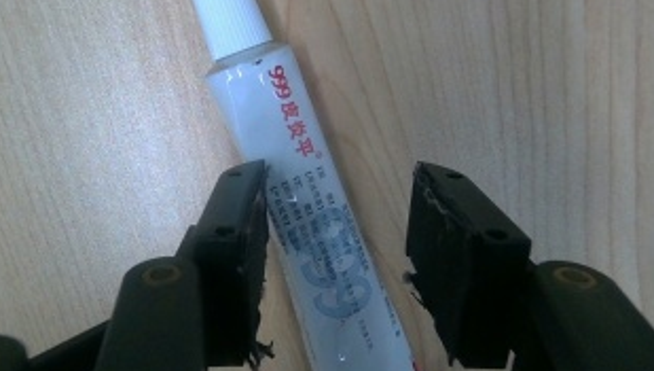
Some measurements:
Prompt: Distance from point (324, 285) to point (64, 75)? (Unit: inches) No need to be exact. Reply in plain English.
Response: Between point (64, 75) and point (324, 285), the distance is 3 in.

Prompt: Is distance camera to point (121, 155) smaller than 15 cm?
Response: Yes

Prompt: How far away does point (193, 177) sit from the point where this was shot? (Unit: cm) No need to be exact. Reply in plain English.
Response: Relative to the camera, point (193, 177) sits at a depth of 12 cm.

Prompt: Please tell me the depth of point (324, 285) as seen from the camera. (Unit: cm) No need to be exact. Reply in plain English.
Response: Point (324, 285) appears at a camera distance of 12 cm.

